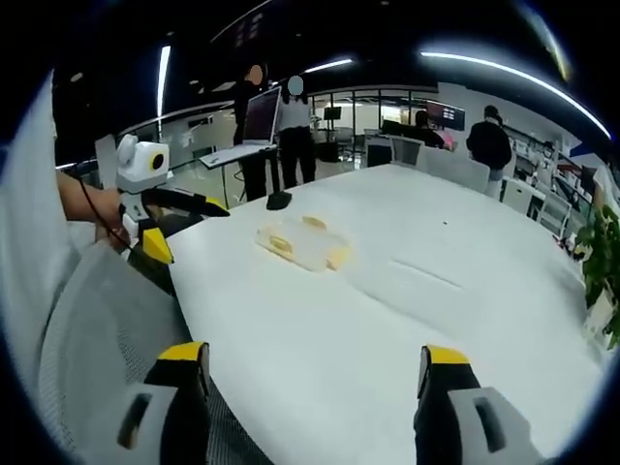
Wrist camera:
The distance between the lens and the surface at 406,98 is 3.238 m.
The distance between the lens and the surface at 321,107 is 4.339 m.
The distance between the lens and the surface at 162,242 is 0.178 m.
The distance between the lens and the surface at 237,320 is 0.253 m.
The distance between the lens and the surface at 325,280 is 0.312 m.
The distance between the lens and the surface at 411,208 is 0.526 m.
